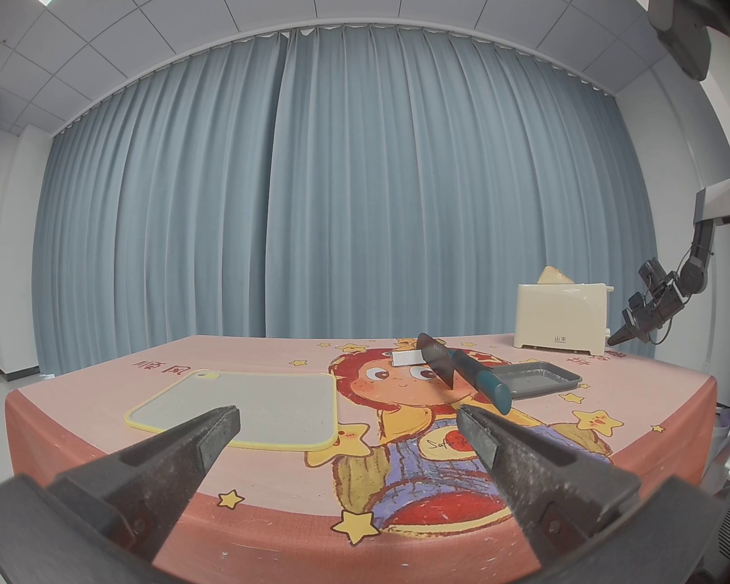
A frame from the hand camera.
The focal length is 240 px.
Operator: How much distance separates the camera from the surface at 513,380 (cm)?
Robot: About 33.0 centimeters
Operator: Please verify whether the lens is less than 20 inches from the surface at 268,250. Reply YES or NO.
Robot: NO
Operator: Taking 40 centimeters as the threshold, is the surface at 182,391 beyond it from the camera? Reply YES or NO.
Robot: NO
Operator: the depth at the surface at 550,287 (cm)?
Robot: About 47.7 centimeters
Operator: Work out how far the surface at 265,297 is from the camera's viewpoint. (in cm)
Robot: About 107.7 centimeters
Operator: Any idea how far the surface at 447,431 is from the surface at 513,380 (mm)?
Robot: About 186 millimeters
